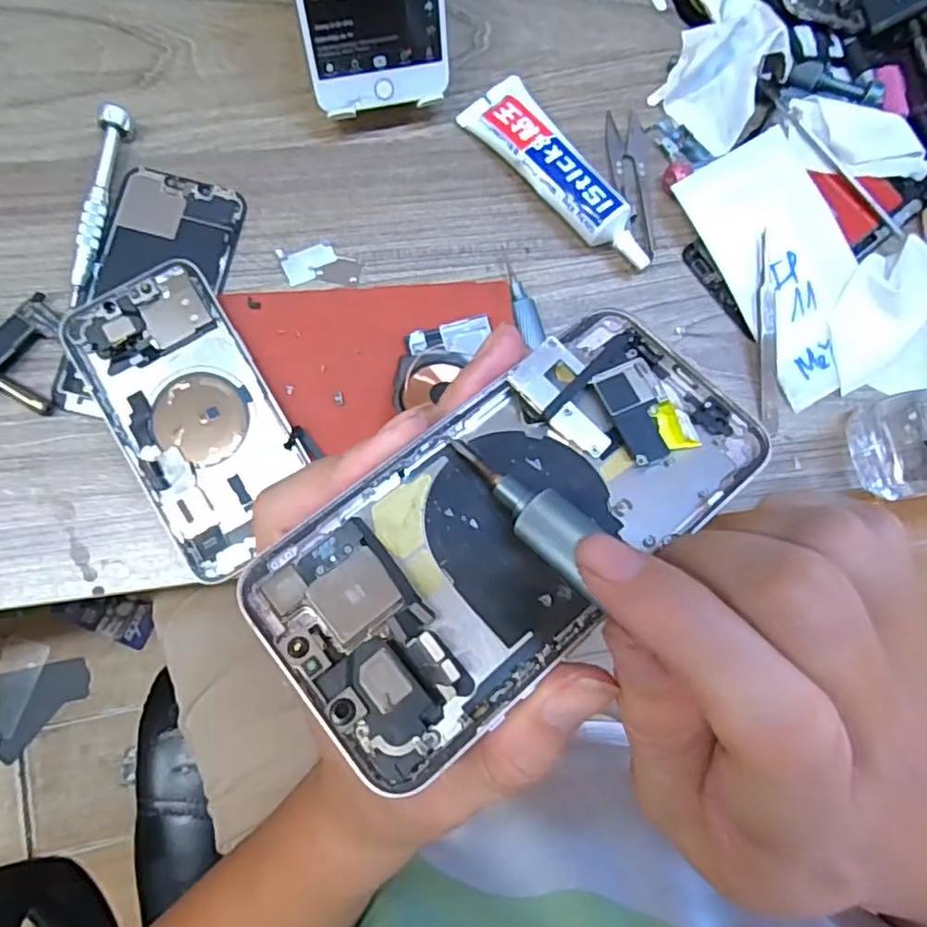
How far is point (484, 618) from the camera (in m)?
0.169
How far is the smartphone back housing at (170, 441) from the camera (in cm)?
30.2
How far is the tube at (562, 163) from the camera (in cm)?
37.0
